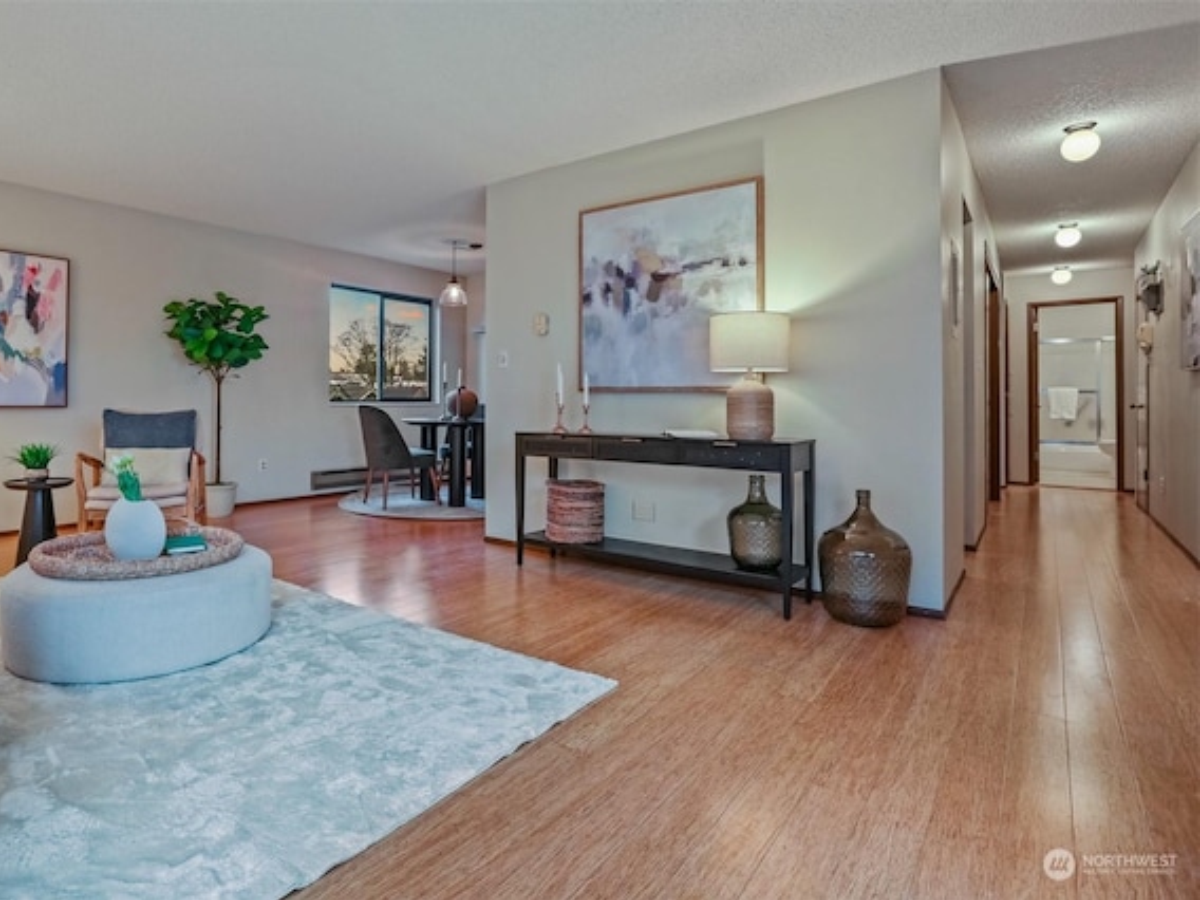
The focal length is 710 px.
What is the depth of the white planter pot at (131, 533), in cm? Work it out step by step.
Endpoints: (103, 530), (167, 530)
True size ≈ 23.0 cm
Apparent size = 167 - 103 = 64 px
Distance = focal length · true size / apparent size = 710 · 23.0 / 64 = 255.2 cm
